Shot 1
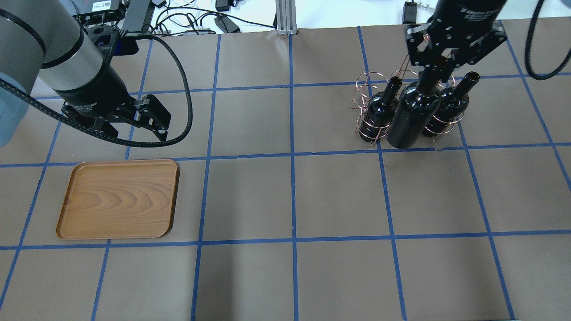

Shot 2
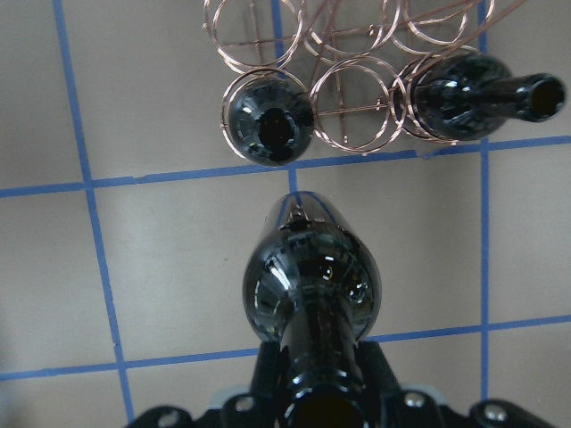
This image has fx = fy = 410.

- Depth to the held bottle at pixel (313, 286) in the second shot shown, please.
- 18.8cm
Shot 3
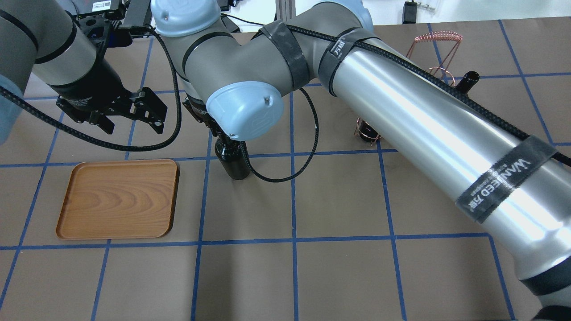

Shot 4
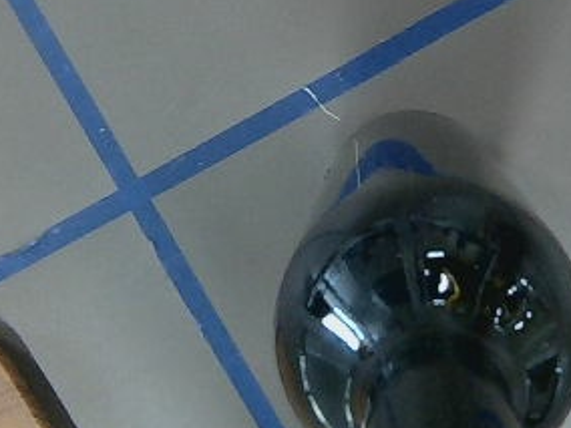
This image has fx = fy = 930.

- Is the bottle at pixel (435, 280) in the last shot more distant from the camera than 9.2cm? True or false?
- true
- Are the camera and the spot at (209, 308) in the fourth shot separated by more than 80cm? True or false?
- false
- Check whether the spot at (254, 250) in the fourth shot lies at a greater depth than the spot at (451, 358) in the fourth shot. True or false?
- true
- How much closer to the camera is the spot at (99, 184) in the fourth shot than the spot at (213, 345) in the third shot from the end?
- 14.2cm
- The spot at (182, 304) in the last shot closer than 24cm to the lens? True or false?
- false
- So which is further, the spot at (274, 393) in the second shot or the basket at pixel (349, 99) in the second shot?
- the basket at pixel (349, 99) in the second shot
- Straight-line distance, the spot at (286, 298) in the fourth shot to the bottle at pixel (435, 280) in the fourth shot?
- 4.0cm
